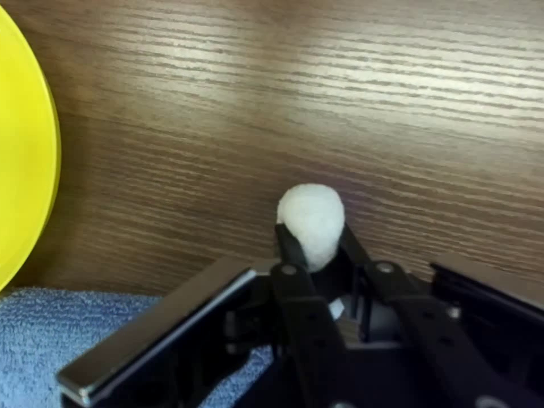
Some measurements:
Please report the distance between the lens and the spot at pixel 386,381. No need to be exact.
Answer: ~77 mm
What is the depth value of the spot at pixel 374,71? No need to be exact.
Answer: ~198 mm
Is the camera more than 80 mm away from the small white ball at 312,209?
Answer: yes
